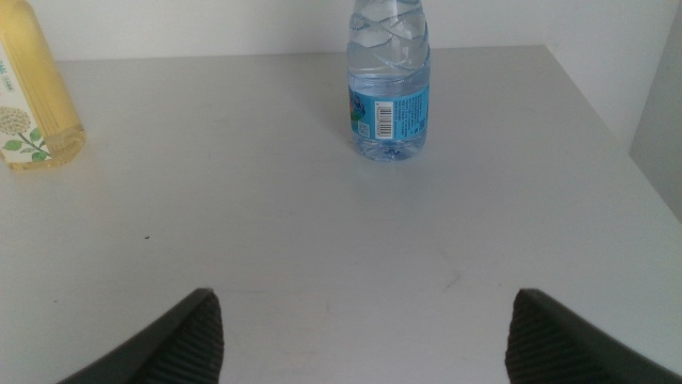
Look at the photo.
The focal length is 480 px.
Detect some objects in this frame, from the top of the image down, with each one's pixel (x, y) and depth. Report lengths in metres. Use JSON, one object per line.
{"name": "clear plastic water bottle", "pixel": [388, 53], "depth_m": 0.358}
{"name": "yellow bottle", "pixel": [41, 127], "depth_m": 0.411}

